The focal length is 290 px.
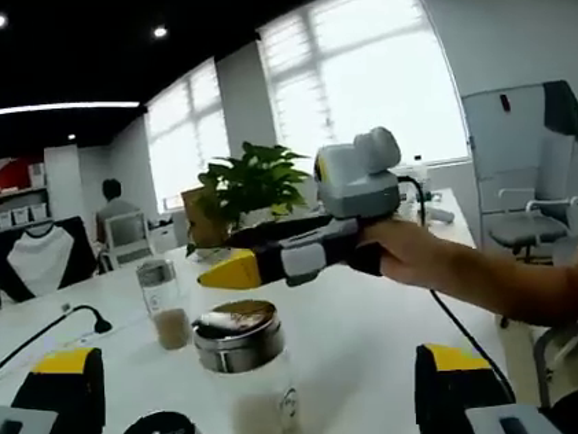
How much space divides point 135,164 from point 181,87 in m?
1.648

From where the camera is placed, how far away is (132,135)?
13.627 feet

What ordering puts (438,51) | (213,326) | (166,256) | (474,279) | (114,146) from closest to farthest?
(213,326), (474,279), (166,256), (438,51), (114,146)

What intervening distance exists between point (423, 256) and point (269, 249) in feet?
0.440

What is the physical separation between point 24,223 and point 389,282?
4.940m

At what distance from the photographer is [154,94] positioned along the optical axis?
367.2 cm

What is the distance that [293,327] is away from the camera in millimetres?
381

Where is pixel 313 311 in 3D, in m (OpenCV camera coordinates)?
(0.039, 0.142, 0.421)

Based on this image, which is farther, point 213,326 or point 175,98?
point 175,98

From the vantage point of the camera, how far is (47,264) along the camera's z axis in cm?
81.5

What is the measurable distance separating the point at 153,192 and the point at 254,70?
250.0cm

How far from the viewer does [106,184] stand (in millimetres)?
2439

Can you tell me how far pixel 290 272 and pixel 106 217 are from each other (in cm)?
271.1

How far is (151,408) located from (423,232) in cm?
31.6

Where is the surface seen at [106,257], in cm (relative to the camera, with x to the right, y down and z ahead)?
(-183.0, 40.5, 247.0)

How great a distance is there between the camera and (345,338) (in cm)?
32.8

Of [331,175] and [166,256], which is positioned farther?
[166,256]

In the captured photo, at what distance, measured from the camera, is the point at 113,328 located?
43.0 centimetres

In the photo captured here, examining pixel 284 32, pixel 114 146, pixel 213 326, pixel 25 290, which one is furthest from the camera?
pixel 114 146

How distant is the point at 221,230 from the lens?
109.9 cm

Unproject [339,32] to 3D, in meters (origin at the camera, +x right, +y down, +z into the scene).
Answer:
(0.497, -1.669, 2.210)

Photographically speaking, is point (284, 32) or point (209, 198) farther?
point (284, 32)

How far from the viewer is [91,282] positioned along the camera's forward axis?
83.4 cm
